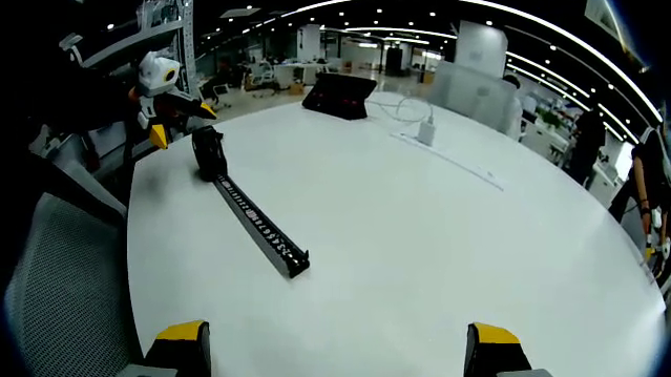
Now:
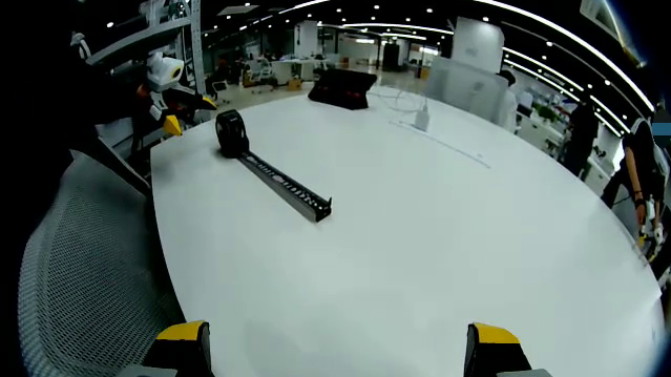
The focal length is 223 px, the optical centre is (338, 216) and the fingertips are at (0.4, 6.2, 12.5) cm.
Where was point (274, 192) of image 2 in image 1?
[246, 231]
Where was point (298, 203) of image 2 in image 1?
[271, 250]
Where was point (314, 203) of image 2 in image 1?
[289, 253]
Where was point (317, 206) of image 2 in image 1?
[292, 258]
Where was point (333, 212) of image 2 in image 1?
[312, 262]
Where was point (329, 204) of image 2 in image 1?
[306, 256]
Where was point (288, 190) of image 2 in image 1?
[260, 232]
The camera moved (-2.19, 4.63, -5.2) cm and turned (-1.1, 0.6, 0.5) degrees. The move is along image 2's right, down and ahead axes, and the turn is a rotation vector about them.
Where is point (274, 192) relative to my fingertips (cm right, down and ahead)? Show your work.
In image 1: (246, 231)
Lens distortion: small
Corrected for the turn = (246, 231) rotated by (1.1, -0.6, -0.5) degrees = (243, 228)
Shift in y = 228 - 192 = 36 px
Pixels from centre = 228 - 216 = 12 px
Depth = (focal length × move down - pixels from centre × move ahead) / shift = (223 × 4.63 - 12 × (-5.2)) / 36 = (1032.49 - (-62.4)) / 36 = 1094.89 / 36 = 30.4 cm
Right of the camera ≈ -9.0 cm
Down from the camera ≈ -3.3 cm
From the fingertips = (right, down, depth) - fingertips = (-9.0, -3.3, 30.4) - (0.4, 6.2, 12.5) = (-9.4, -9.5, 17.9) cm
Between the fingers? no
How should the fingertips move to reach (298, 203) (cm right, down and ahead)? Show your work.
In image 1: (271, 250)
Lens distortion: small
Corrected for the turn = (271, 250) rotated by (1.1, -0.6, -0.5) degrees = (269, 246)
Shift in y = 246 - 203 = 43 px
Pixels from centre = 246 - 216 = 30 px
Depth = (focal length × move down - pixels from centre × move ahead) / shift = (223 × 4.63 - 30 × (-5.2)) / 43 = (1032.49 - (-156)) / 43 = 1188.49 / 43 = 27.6 cm
Right of the camera = (x - centre x) × depth / focal length = (298 - 338) × 27.6 / 223 = -5.0 cm
Down from the camera = (y - centre y) × depth / focal length = (203 - 216) × 27.6 / 223 = -1.6 cm
From the fingertips = (right, down, depth) - fingertips = (-5.0, -1.6, 27.6) - (0.4, 6.2, 12.5) = (-5.4, -7.8, 15.1) cm
Between the fingers? no
